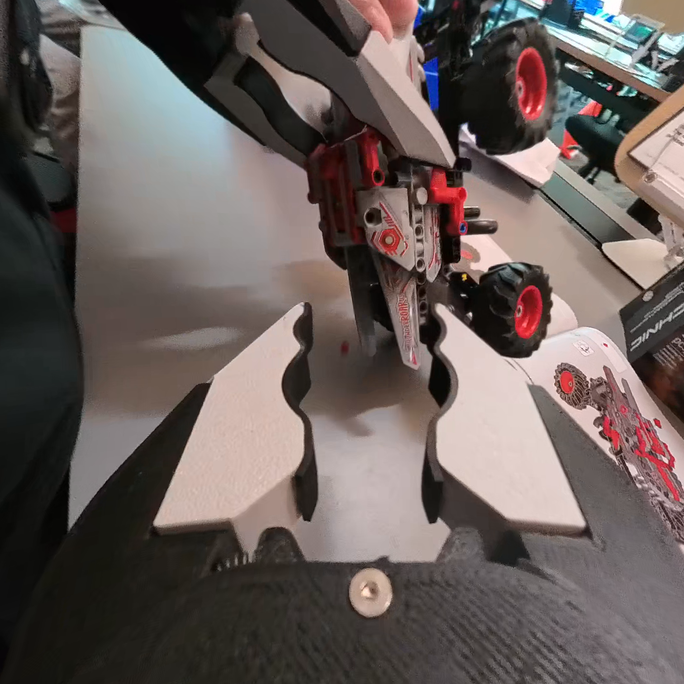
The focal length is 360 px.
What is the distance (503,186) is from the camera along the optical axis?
53.0 centimetres

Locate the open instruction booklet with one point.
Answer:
(617, 421)

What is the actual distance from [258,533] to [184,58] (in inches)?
7.74

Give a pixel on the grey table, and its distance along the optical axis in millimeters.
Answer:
(171, 233), 310 millimeters

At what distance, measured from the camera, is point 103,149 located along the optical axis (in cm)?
36.3

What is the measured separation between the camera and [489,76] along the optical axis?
0.519 ft

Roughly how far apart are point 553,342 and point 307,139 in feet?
0.848

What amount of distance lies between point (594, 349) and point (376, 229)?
10.14 inches

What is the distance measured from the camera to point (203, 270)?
29.2 cm

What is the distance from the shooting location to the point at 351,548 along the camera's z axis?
0.191 meters

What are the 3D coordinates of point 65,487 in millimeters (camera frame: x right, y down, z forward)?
(-132, 70, 188)

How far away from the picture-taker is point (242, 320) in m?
0.270

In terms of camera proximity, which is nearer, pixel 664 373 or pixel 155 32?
pixel 155 32

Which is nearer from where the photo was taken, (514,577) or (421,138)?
(514,577)

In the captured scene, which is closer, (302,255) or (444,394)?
(444,394)

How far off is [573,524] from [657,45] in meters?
2.557

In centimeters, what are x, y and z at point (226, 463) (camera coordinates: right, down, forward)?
(-2.2, 2.4, 7.4)

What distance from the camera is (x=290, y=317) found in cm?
12.1

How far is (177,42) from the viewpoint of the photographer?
0.159 m

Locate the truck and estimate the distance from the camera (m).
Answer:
[387,233], 0.171 m
